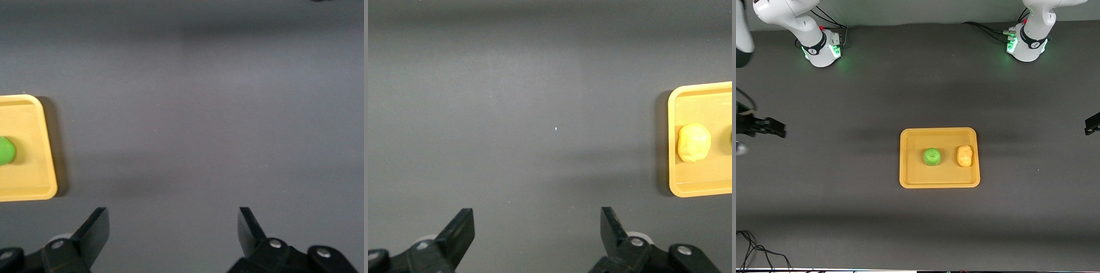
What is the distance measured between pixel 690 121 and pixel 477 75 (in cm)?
51.6

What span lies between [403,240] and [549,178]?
41.5 centimetres

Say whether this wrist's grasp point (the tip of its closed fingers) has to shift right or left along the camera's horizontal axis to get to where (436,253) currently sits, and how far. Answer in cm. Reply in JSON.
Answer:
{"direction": "left", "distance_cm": 4.2}

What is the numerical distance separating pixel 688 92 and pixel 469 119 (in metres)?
0.512

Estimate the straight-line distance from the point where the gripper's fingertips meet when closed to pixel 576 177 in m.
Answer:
0.390

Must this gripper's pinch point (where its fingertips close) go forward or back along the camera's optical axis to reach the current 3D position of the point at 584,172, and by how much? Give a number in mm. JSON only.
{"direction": "forward", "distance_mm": 379}

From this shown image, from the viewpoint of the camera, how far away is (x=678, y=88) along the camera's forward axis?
49.2 centimetres

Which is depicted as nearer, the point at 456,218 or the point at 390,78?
the point at 456,218

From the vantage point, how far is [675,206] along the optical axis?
0.555 m

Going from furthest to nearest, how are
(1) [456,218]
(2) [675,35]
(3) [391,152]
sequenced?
(3) [391,152] → (2) [675,35] → (1) [456,218]

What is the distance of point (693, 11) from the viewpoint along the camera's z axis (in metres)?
0.495

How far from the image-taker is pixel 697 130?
48.7 centimetres

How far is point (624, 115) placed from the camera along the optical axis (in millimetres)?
525

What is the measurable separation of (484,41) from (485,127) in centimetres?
19.8

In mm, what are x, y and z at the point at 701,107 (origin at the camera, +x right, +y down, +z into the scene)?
(355, -74, 518)

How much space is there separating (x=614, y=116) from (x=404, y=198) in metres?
0.561

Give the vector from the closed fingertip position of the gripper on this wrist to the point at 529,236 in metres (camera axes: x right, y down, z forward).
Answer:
(-0.048, 0.190, 0.402)

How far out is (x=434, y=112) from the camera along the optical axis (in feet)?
1.722

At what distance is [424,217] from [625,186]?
1.702 ft

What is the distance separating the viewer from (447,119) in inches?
20.76

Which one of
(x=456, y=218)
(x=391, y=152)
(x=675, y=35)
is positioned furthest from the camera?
(x=391, y=152)

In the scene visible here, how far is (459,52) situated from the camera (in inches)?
19.97

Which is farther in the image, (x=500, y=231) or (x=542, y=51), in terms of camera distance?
(x=500, y=231)

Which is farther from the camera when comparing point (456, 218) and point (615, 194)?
point (615, 194)

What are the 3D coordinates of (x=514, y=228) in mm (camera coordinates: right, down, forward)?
(-94, 229, 563)

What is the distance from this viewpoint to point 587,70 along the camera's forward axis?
1.680 feet

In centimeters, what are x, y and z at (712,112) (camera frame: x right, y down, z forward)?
(38.2, -6.3, 51.9)
